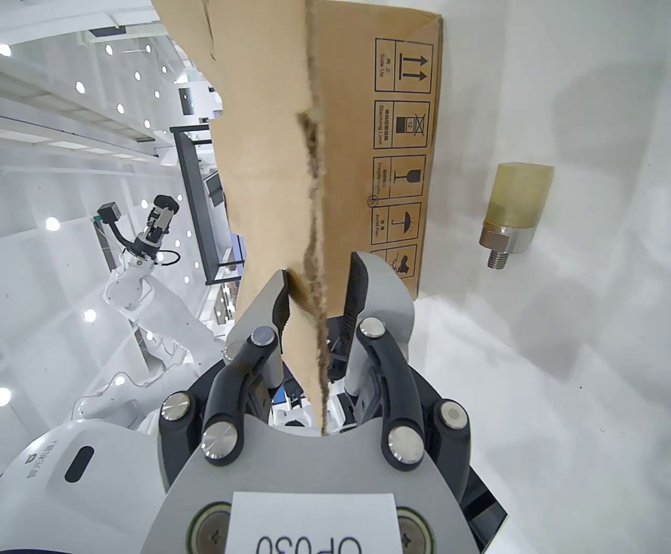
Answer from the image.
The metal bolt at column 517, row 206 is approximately 2.6 centimeters in width.
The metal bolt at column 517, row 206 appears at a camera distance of 12.4 centimeters.
